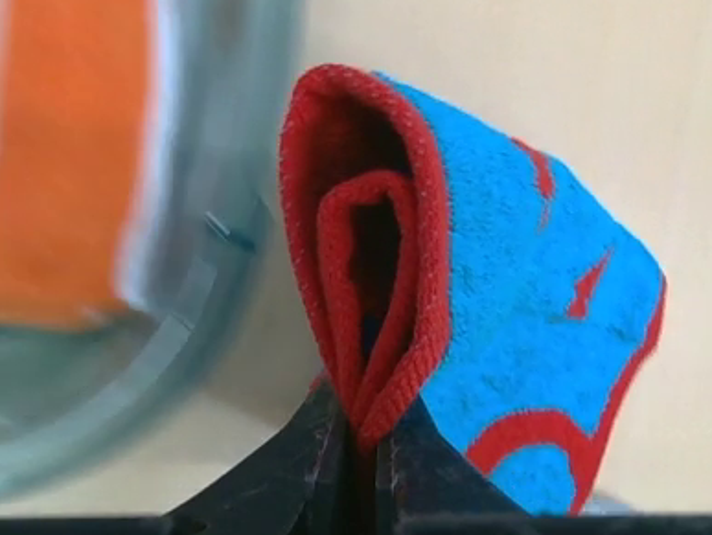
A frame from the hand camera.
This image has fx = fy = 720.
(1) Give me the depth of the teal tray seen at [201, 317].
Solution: 26.6 centimetres
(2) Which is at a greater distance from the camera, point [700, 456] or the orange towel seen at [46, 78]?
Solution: point [700, 456]
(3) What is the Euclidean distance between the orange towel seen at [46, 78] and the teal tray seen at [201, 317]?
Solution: 9.3 centimetres
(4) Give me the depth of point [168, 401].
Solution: 27.4 centimetres
